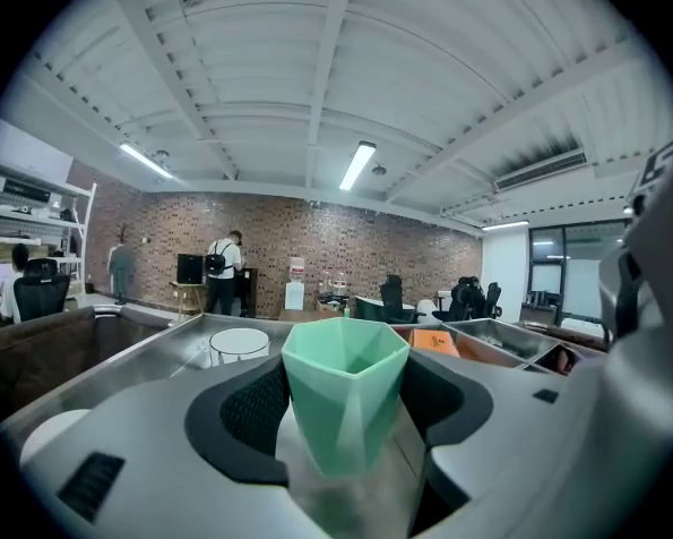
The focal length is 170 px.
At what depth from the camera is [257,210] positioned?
9.981 feet

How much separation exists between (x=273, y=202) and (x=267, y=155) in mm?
887

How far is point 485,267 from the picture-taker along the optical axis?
13.546 feet

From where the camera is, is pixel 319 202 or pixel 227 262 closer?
pixel 227 262

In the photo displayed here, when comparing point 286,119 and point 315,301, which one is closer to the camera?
point 286,119

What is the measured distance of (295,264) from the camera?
2.93 metres

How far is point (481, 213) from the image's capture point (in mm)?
3443

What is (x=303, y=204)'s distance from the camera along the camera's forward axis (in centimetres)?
322.1

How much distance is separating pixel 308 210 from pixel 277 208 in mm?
591

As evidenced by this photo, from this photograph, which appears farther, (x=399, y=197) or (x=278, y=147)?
(x=399, y=197)

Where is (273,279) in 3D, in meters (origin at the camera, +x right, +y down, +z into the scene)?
(-1.191, 0.180, 3.119)

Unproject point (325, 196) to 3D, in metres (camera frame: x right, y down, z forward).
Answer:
(-0.231, -1.458, 3.264)

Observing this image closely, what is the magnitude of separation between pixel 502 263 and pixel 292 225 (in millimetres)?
5498

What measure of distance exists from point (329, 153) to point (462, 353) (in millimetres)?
2854

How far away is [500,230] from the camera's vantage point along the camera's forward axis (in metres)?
3.66

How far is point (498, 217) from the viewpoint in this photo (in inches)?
134.38

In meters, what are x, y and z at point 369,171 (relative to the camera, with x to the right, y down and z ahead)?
(0.572, -1.741, 2.766)

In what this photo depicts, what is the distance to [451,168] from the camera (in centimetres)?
215.7

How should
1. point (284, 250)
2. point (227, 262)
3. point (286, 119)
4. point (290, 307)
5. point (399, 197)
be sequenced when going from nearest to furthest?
point (286, 119) → point (227, 262) → point (290, 307) → point (284, 250) → point (399, 197)

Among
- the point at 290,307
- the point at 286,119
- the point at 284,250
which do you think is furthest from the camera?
the point at 284,250

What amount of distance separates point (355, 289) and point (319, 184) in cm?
228.3

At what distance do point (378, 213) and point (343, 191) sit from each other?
88.1 cm

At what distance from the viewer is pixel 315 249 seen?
10.740 ft
